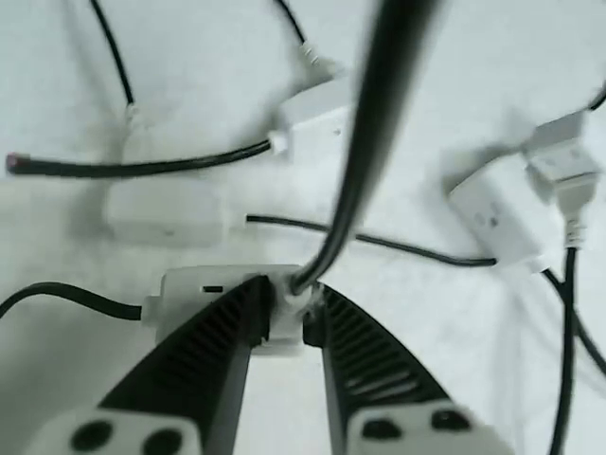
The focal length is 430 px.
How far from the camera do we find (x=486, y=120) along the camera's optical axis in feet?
0.806

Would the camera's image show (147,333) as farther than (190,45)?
No

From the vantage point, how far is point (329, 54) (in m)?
0.246

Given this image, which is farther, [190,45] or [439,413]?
[190,45]

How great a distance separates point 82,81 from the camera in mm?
221

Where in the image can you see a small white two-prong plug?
[286, 314]

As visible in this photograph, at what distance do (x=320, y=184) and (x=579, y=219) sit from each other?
0.126 meters

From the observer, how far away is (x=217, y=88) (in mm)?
230

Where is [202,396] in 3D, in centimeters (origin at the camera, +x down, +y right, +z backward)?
(3.4, -1.9, -8.4)

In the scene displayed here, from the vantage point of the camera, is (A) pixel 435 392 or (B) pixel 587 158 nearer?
(A) pixel 435 392

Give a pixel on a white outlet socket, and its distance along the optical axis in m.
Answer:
[194, 289], 0.134 m

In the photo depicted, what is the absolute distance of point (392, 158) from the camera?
228mm

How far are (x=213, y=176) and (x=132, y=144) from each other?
0.044 meters

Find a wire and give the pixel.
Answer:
[248, 152]

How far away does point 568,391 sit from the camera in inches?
7.18

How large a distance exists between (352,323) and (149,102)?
16.8 cm

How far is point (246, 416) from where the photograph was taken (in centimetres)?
18.1

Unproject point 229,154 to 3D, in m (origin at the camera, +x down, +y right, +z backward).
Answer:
(-0.033, -0.033, -0.210)

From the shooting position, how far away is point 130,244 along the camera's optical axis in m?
0.195

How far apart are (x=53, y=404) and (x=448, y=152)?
0.220m
